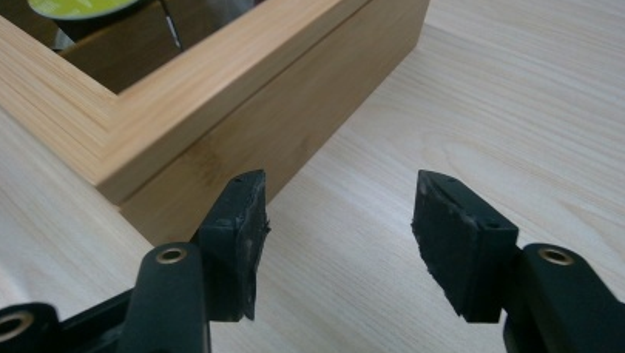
[request] distance from camera to the point at [284, 130]? I need it in cm. Reply in plain English.
[reply] In this image, the depth of the point at [284, 130] is roughly 15.4 centimetres.
[request] How much farther into the scene does the point at [51, 167] lie than the point at [71, 290]? I need it in cm. Reply in plain English.
[reply] Subtracting the depth of the point at [71, 290] from that of the point at [51, 167] gives 3.8 centimetres.
[request] Assess if the point at [43, 222] is at a larger distance from the camera than the point at [266, 91]. Answer yes or no.
[reply] Yes.
[request] Depth estimate for the point at [298, 207], please. I need it in cm. Reply in plain English.
[reply] The point at [298, 207] is at a depth of 18.0 centimetres.
[request] How far is the point at [179, 231] from where the picture was taken? I need it in cm. Reply in plain English.
[reply] The point at [179, 231] has a depth from the camera of 12.2 centimetres.
[request] Calculate the distance from the point at [71, 290] to the point at [179, 231]. I need it in cm. Reply in plain English.
[reply] In the real scene, the point at [71, 290] and the point at [179, 231] are separated by 7.9 centimetres, point to point.
